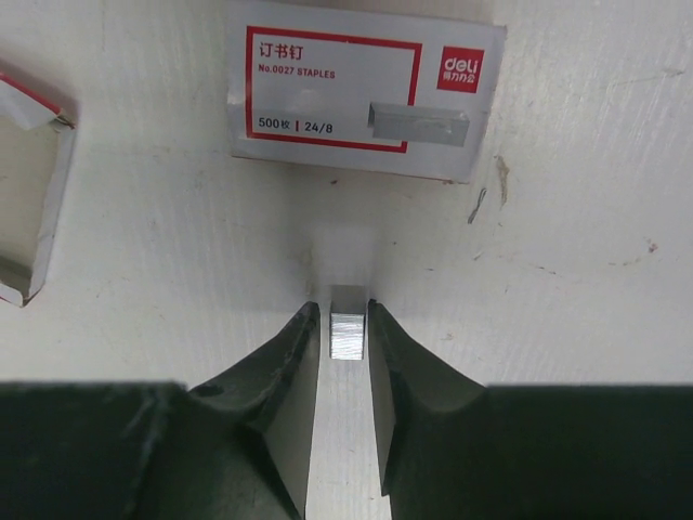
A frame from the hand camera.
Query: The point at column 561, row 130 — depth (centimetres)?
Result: 12.1 cm
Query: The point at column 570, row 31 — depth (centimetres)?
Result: 11.0 cm
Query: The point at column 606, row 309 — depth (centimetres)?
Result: 14.8 cm
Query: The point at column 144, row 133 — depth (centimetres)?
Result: 12.7 cm
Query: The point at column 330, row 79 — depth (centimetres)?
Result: 10.5 cm
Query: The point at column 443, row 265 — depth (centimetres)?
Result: 14.3 cm
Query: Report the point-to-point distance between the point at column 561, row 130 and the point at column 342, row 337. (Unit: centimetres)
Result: 9.7 cm
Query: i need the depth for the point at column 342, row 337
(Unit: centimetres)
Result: 15.4 cm
